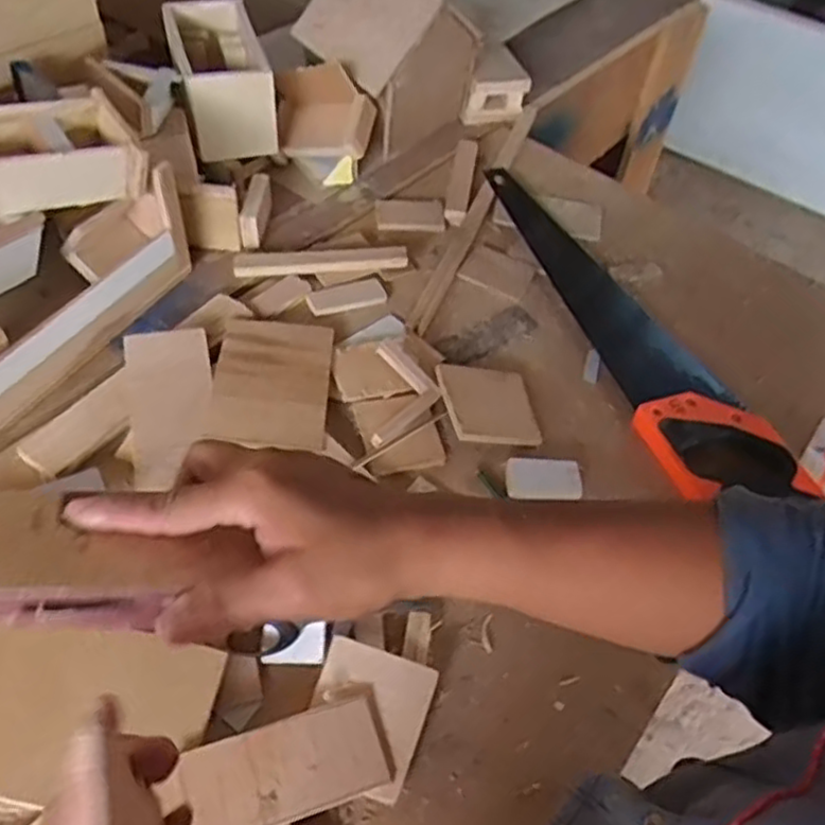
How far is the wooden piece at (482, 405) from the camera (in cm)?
68.0
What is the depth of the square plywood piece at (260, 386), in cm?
67.6
